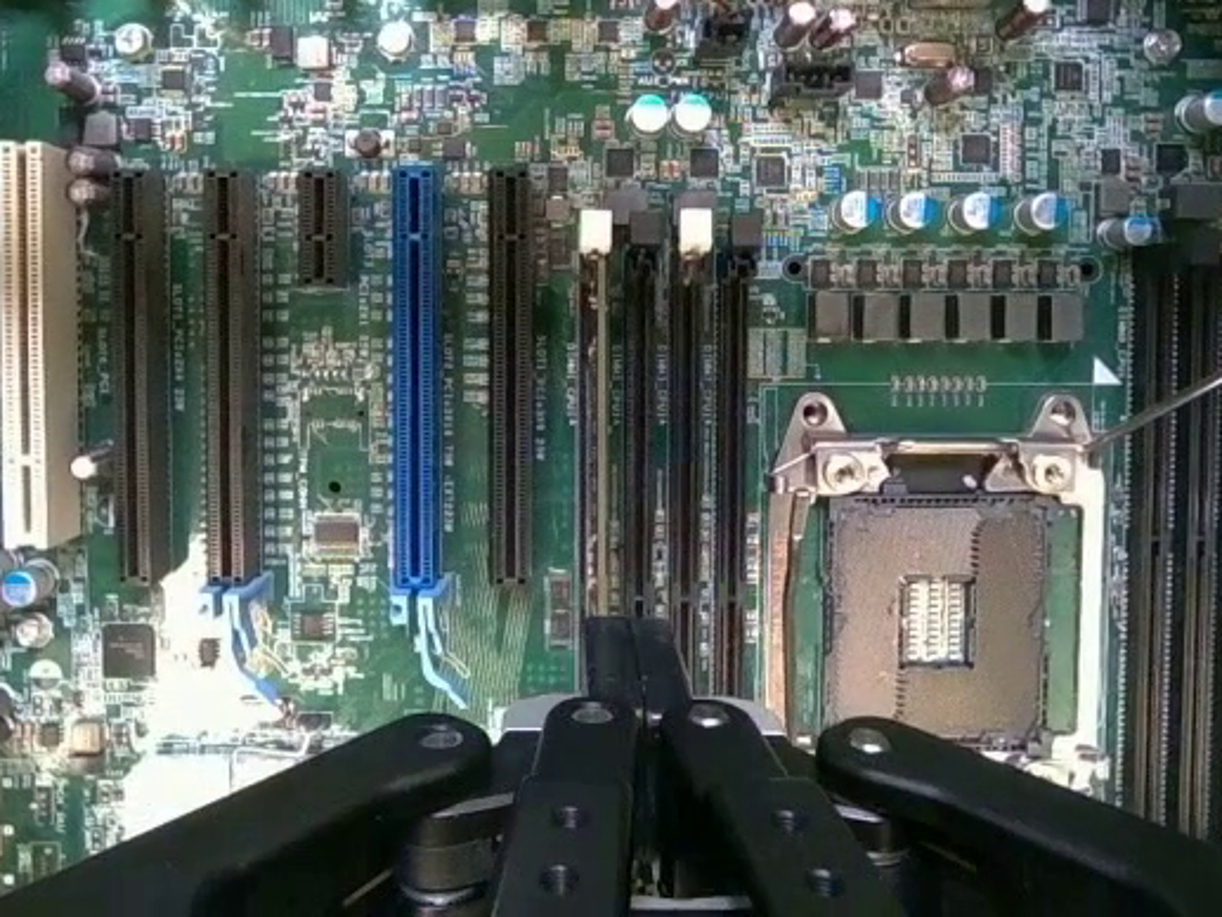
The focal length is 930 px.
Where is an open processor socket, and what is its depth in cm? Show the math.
Position in the image: (941, 613)
Endpoints: (767, 589), (1102, 592)
Apparent size = sqrt((1102 - 767)^2 + (592 - 589)^2) = 335 px
Real size: about 7.7 cm
Depth = focal length * real size / apparent size = 930 * 7.7 / 335 = 21.4 cm
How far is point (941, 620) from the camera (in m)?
0.209
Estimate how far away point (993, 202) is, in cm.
20.1
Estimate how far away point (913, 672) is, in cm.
20.9
